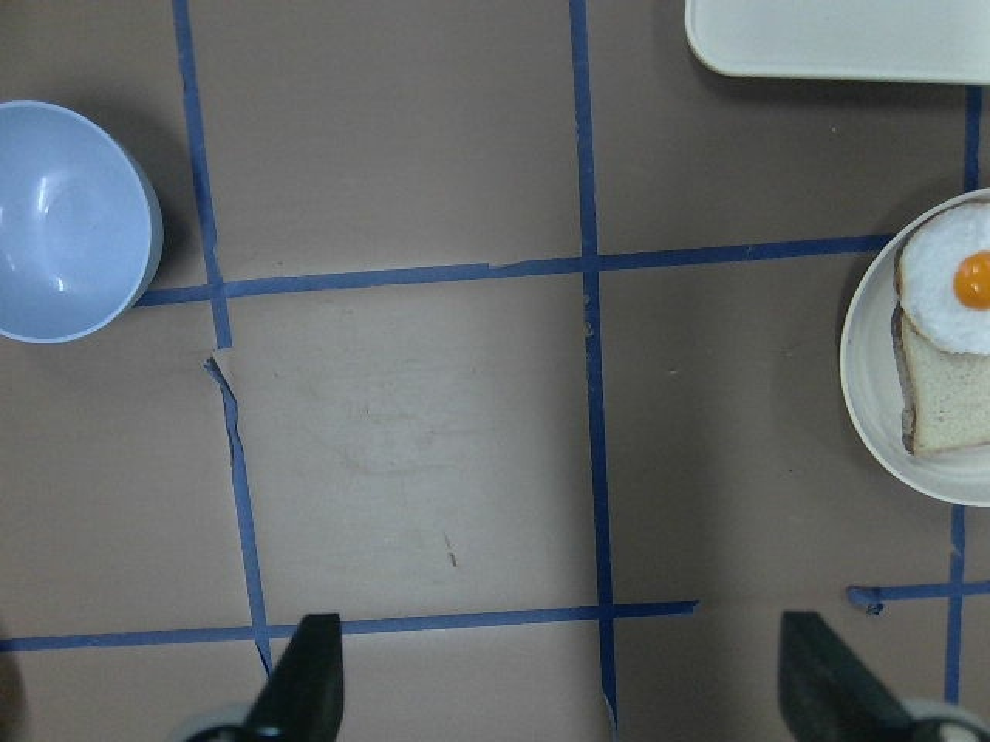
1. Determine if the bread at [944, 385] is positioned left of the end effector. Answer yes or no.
no
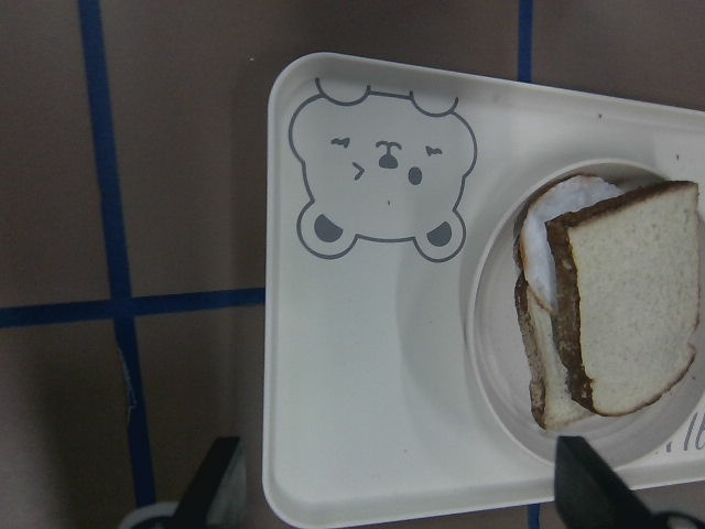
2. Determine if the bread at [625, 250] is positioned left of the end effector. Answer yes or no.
no
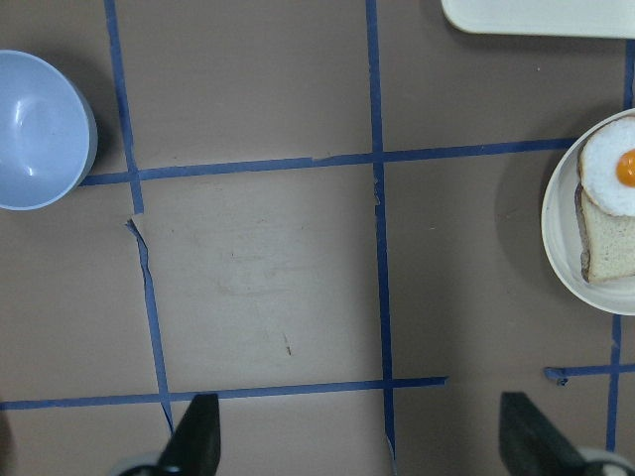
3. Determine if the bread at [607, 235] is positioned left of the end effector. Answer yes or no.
no
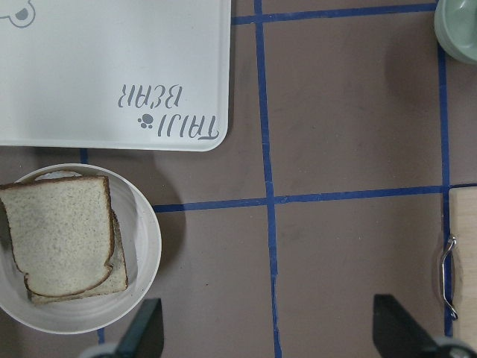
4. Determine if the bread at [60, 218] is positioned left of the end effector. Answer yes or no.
yes
